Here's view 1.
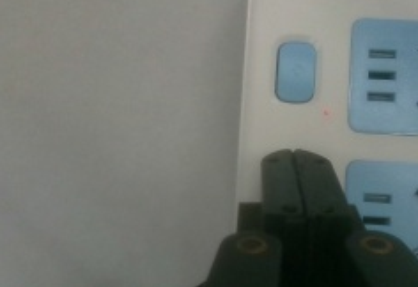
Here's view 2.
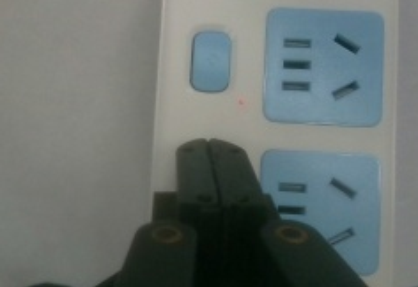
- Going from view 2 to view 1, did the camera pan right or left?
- Left
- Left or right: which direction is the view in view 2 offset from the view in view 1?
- Right
